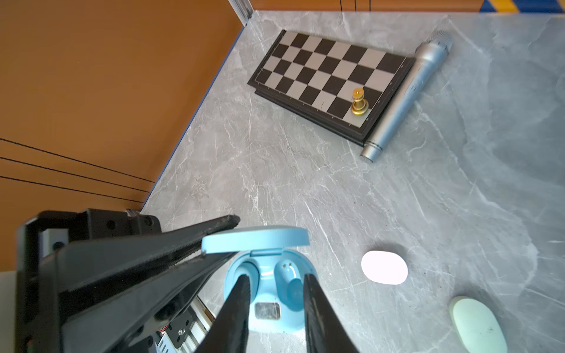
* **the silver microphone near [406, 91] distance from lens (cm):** 33.1
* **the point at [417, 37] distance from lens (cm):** 38.6
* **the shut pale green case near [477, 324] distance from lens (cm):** 23.2
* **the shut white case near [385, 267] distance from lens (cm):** 28.4
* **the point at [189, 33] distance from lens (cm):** 57.7
